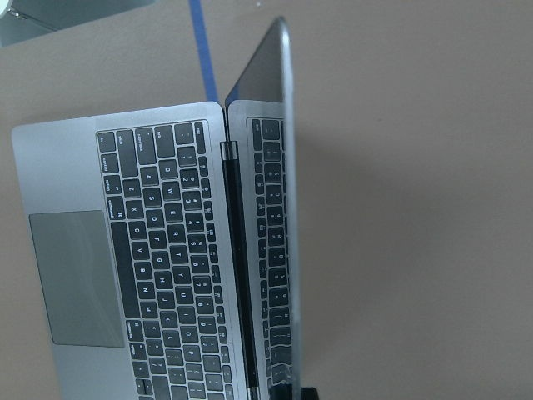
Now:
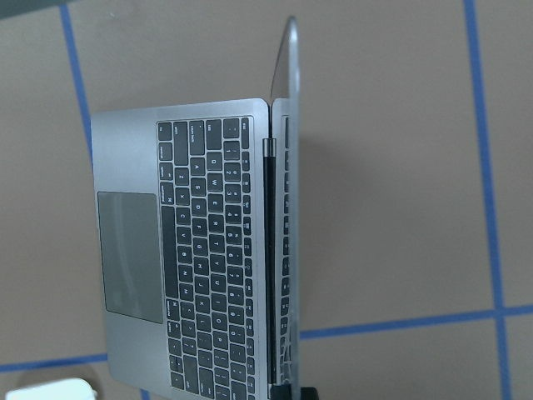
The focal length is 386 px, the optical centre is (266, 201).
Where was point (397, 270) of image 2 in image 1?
out of view
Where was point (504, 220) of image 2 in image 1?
out of view
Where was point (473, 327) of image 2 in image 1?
out of view
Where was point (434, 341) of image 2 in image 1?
out of view
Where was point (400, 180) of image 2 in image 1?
out of view
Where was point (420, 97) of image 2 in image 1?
out of view
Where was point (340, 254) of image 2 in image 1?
out of view
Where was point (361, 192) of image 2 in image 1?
out of view
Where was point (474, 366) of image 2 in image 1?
out of view
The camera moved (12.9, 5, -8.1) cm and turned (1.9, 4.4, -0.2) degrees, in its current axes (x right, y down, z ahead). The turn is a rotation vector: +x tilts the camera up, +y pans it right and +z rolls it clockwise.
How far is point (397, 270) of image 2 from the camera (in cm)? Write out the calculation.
Same point in image 1: out of view, so can't triangulate
Depth by eye ~ 40.0 cm
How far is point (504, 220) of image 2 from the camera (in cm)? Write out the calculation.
Same point in image 1: out of view, so can't triangulate
Depth by eye ~ 38.1 cm
